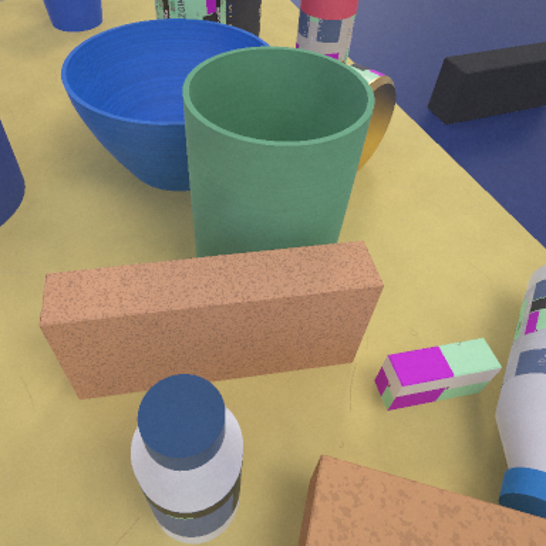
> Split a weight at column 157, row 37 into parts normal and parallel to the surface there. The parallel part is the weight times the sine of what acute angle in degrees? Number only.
77
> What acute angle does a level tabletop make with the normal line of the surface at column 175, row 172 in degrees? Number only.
27
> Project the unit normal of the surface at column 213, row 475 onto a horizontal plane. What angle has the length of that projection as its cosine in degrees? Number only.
25
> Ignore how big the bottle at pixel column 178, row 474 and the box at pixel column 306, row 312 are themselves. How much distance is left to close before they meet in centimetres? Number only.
3.8
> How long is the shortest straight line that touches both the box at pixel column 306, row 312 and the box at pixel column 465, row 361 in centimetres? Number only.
1.6
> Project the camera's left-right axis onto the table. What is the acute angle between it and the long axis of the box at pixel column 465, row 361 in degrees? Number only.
14
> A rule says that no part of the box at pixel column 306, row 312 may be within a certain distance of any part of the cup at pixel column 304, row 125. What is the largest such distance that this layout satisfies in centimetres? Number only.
1.1
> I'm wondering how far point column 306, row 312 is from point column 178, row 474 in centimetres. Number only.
10.3
